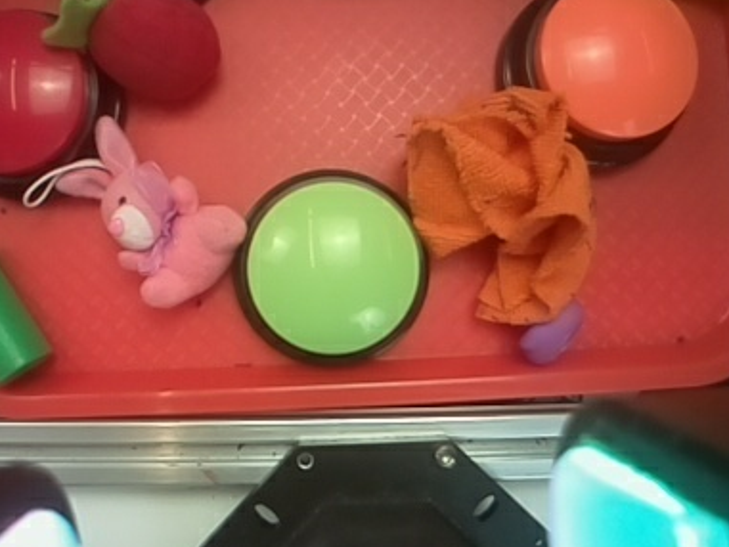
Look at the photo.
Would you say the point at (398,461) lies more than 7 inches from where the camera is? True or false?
True
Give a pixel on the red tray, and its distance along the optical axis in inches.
(312,56), 11 inches
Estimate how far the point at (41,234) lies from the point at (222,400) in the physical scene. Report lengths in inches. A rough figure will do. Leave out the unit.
4
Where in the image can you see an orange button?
(618,56)
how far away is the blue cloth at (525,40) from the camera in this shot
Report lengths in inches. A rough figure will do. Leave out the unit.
Not visible
